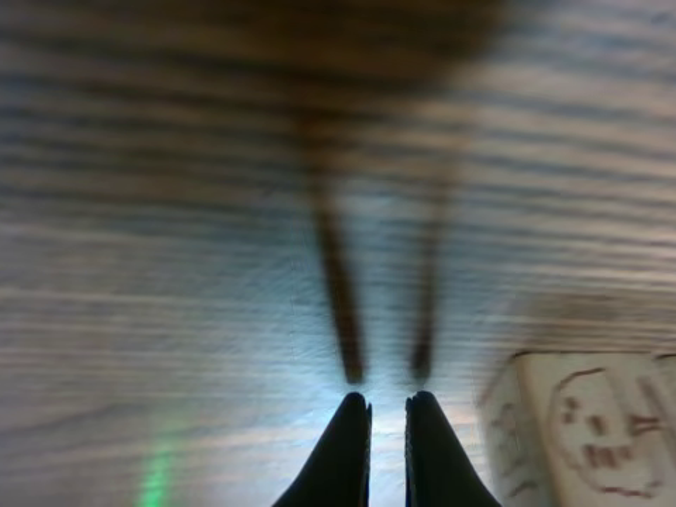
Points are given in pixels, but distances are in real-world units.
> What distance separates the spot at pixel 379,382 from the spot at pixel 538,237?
1.9 inches
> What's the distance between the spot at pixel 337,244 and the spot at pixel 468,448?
3.8 inches
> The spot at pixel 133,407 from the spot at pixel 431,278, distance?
2.9 inches
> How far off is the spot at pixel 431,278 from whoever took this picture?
2.7 inches
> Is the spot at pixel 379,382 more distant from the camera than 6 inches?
No
